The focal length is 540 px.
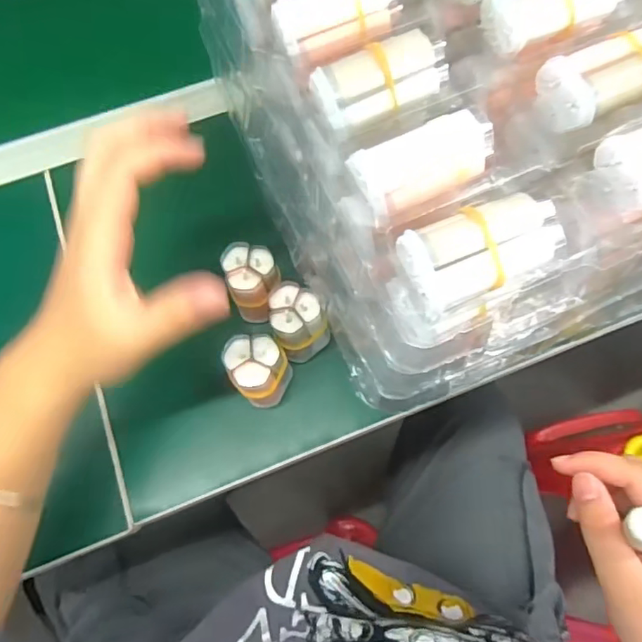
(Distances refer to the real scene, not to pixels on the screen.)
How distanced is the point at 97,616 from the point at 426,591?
11.84 inches

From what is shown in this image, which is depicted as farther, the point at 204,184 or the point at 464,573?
the point at 464,573

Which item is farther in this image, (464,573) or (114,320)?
(464,573)

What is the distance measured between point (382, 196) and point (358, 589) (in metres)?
0.29

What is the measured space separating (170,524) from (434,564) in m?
0.27

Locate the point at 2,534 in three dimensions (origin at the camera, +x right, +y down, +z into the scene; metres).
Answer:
(-0.163, 0.109, 0.285)

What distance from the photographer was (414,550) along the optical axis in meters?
0.57

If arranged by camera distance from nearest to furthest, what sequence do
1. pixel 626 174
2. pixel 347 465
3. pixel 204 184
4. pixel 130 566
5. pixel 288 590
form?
pixel 626 174
pixel 288 590
pixel 204 184
pixel 130 566
pixel 347 465

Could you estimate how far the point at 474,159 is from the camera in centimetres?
24.9

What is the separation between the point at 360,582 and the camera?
0.40 meters

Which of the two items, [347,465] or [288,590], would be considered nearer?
[288,590]

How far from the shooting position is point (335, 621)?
0.30 m

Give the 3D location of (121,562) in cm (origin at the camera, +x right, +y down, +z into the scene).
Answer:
(-18.4, 22.1, 51.2)

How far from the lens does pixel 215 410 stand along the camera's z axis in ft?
1.27

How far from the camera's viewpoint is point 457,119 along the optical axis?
24.5cm

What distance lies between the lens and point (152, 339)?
260mm

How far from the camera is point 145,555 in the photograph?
51.8cm

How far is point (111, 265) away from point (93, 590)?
38.0 cm

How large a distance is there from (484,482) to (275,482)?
1.867 ft

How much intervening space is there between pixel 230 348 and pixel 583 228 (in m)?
0.21

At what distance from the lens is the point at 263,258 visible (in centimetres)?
35.5

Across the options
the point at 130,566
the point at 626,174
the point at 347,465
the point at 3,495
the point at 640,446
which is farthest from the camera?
the point at 347,465

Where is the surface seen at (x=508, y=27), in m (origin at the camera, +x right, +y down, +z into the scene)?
(0.098, -0.154, 0.270)
